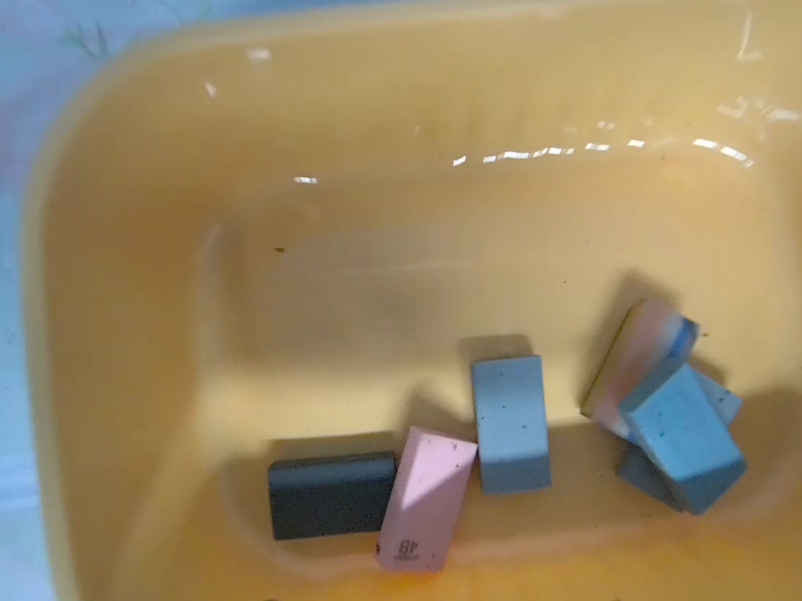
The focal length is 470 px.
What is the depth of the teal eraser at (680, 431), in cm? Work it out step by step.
Actual size ≈ 4.5 cm
Opposite edges: (647, 373), (718, 499)
Size in pixels = √((718 - 647)² + (499 - 373)²) = 145 px
Distance from the camera = focal length × actual size / size in pixels = 470 × 4.5 / 145 = 14.6 cm
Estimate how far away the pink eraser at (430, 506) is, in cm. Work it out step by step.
Actual size ≈ 2.4 cm
Opposite edges: (391, 495), (458, 514)
Size in pixels = √((458 - 391)² + (514 - 495)²) = 70 px
Distance from the camera = focal length × actual size / size in pixels = 470 × 2.4 / 70 = 16.1 cm
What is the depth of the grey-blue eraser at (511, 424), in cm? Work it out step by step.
Actual size ≈ 2.4 cm
Opposite edges: (477, 428), (546, 422)
Size in pixels = √((546 - 477)² + (428 - 422)²) = 69 px
Distance from the camera = focal length × actual size / size in pixels = 470 × 2.4 / 69 = 16.3 cm
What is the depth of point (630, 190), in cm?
17.1
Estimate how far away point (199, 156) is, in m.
0.14
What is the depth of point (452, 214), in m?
0.17
